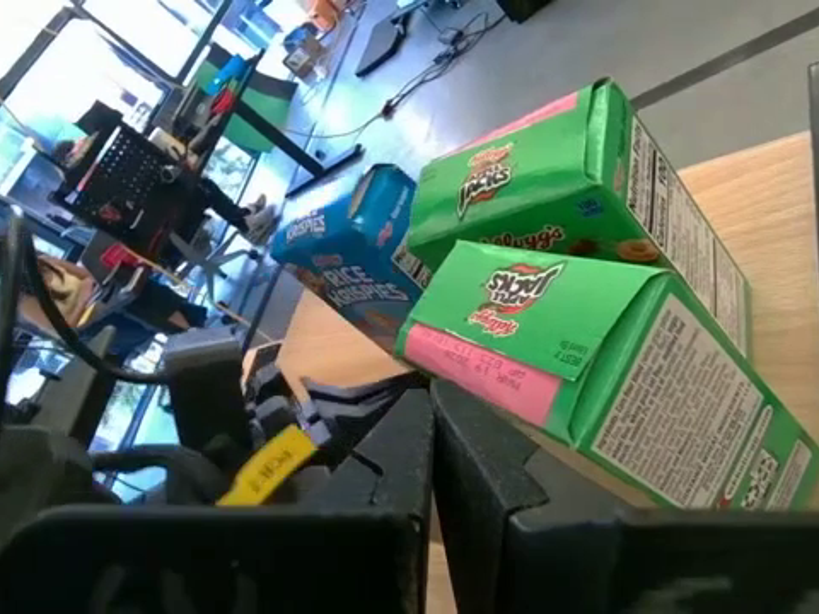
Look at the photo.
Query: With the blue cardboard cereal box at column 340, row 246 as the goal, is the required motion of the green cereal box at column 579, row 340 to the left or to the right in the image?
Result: left
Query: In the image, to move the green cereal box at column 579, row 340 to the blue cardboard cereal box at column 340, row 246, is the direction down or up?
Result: up
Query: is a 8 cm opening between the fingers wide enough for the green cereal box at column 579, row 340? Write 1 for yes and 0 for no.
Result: 1
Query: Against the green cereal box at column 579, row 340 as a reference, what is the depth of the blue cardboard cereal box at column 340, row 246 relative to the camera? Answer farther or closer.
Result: farther
